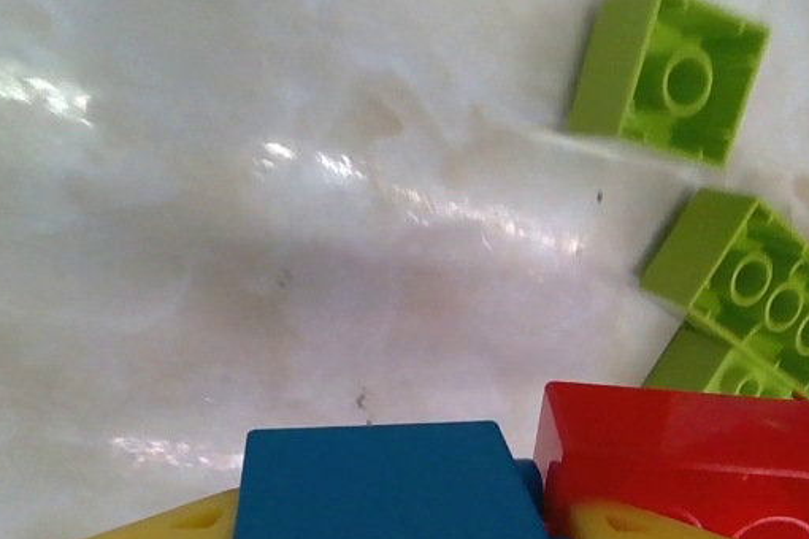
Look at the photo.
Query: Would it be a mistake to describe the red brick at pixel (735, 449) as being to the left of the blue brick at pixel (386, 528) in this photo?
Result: yes
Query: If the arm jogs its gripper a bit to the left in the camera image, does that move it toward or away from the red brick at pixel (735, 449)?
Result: away from
